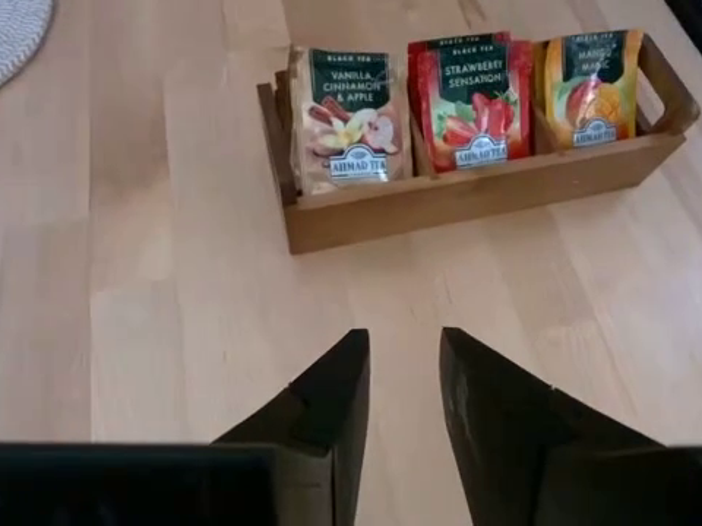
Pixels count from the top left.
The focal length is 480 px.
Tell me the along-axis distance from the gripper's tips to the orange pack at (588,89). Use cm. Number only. 20.1
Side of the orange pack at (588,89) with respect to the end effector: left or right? right
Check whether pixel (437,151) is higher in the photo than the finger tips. yes
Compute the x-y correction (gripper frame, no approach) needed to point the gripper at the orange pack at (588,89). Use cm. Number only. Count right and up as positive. [12.1, 6.0]
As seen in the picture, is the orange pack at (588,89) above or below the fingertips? above
